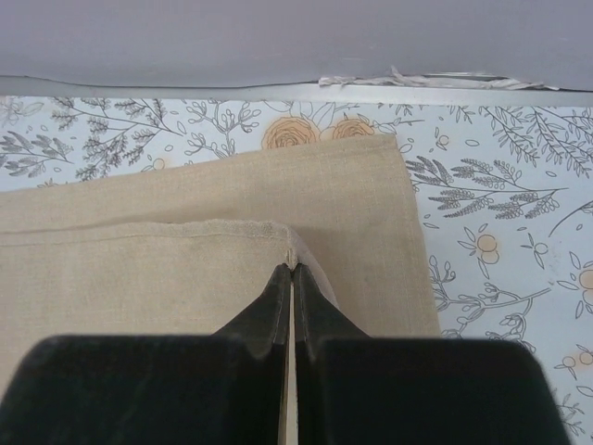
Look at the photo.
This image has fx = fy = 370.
Tell me the distance from the camera to the point at [374, 323]. Give it in centimeters.
Answer:
22.2 cm.
For this image, determine the depth of the point at [380, 271]. Give it in centimeters.
Answer:
22.4 cm.
So how far is the point at [255, 229] from the point at [515, 130] (centimeters)?
Answer:
17.1 cm.
